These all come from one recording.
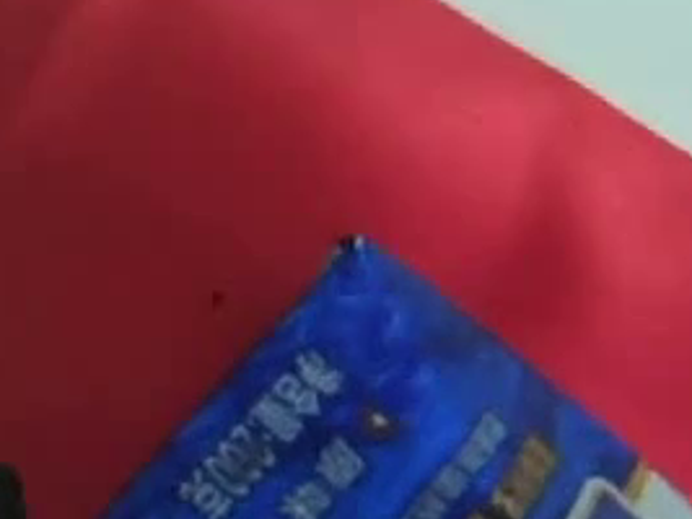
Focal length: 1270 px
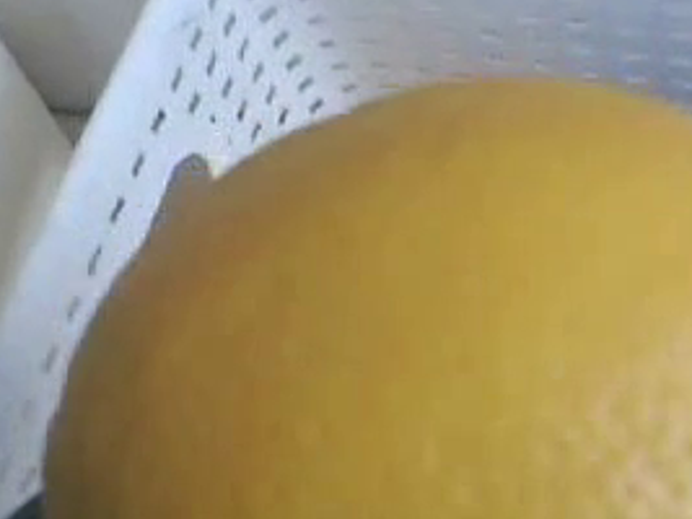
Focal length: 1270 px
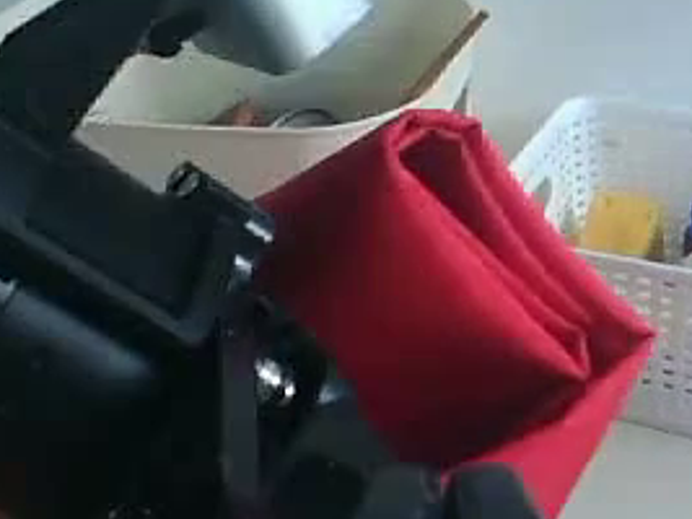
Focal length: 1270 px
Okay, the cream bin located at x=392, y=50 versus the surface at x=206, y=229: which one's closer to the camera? The surface at x=206, y=229
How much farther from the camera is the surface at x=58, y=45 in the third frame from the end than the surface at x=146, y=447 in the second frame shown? 8.8 cm
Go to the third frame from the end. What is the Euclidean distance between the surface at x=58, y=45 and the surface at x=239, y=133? 2.7 cm
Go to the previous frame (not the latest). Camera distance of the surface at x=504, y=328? 7.7 cm
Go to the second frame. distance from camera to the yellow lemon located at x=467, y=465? 7.6 cm
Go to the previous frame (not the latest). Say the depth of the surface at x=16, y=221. 26.8 cm
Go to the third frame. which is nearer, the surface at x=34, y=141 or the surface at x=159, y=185 The surface at x=34, y=141
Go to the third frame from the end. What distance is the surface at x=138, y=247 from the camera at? 16.3 cm
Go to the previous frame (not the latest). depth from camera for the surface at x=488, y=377 7.7 cm
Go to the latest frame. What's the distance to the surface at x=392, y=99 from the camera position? 69.8 cm
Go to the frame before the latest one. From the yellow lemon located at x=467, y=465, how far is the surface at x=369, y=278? 1.3 cm
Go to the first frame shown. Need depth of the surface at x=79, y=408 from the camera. 15.8 cm
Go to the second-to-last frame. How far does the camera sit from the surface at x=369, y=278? 8.0 cm
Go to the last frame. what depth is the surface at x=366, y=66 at 69.6 cm
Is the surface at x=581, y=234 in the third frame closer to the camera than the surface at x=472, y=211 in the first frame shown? No
